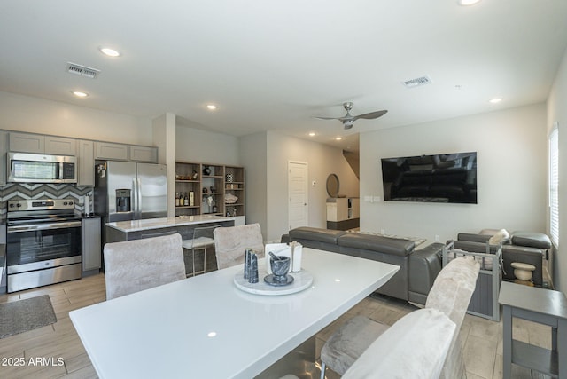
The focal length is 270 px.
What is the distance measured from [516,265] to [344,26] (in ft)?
10.8

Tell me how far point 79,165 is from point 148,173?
1002 millimetres

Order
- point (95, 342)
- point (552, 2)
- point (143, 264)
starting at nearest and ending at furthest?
point (95, 342), point (143, 264), point (552, 2)

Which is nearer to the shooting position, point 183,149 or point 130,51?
point 130,51

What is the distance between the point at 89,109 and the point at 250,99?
288cm

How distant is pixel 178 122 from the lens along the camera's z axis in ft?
18.5

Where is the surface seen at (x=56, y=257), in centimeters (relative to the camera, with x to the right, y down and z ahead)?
(-320, 96, 378)

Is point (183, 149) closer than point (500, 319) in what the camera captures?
No

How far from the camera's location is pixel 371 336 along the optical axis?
58.8 inches

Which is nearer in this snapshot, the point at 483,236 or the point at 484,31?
the point at 484,31

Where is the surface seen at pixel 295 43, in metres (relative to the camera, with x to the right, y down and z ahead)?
(0.12, -1.42, 2.63)

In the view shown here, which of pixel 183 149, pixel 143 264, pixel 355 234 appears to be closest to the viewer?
pixel 143 264

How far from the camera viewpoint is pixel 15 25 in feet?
7.68

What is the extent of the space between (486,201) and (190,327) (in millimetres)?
5556

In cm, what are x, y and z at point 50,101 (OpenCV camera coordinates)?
(-373, -140, 429)

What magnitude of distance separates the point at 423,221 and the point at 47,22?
631 centimetres

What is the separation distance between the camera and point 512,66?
3.05 metres

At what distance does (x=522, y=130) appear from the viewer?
4.51m

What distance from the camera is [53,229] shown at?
3.74m

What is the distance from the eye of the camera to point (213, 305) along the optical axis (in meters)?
1.27

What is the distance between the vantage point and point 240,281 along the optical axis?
5.01ft

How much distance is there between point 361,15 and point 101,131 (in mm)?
4691

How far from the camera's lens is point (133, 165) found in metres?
4.41
